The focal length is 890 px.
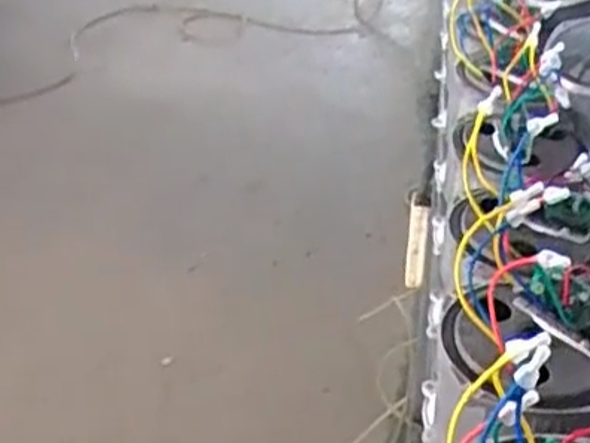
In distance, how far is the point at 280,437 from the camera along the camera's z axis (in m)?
2.111

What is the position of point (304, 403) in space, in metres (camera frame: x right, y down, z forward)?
(0.024, 0.430, 2.094)

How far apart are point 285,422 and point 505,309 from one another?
5.029 ft

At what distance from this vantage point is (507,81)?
0.903m

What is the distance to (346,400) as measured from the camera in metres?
2.016

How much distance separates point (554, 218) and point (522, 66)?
0.248 metres

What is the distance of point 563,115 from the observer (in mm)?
841

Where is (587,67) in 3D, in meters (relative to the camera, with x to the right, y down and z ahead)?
(0.309, -0.162, 0.915)

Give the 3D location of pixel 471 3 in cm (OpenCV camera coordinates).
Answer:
(20.4, -25.1, 101.3)

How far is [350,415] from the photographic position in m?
1.953

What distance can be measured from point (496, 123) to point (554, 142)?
6.0 centimetres

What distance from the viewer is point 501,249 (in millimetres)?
627

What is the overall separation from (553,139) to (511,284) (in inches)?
9.51

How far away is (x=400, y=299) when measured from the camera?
6.843ft

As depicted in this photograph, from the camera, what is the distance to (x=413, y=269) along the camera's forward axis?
1551mm

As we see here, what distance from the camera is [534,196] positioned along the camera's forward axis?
0.612m
